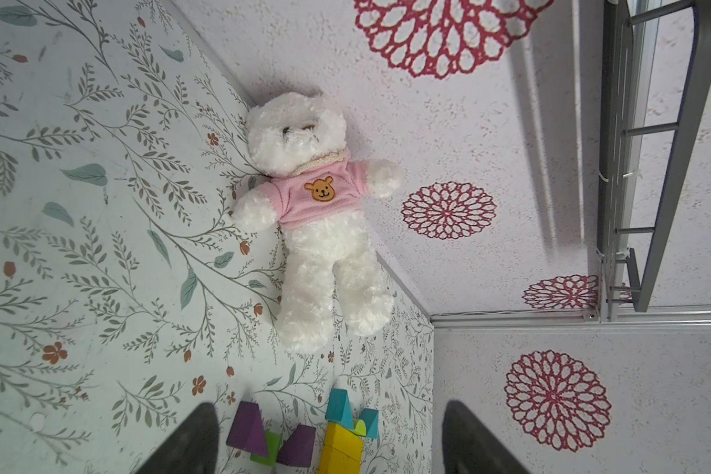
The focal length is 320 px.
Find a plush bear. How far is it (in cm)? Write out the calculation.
Location: (311, 195)
Edges: (305, 352), (325, 98)
Span in pixels = sqrt((325 - 305)^2 + (352 - 98)^2) = 255 px
Actual span ≈ 29.4 cm
Distance = focal length * actual span / span in pixels = 320 * 29.4 / 255 = 36.9 cm
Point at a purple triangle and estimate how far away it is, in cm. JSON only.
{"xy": [295, 456], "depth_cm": 38.0}
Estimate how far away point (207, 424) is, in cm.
7.5
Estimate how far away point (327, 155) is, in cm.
39.9
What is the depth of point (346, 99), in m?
0.449
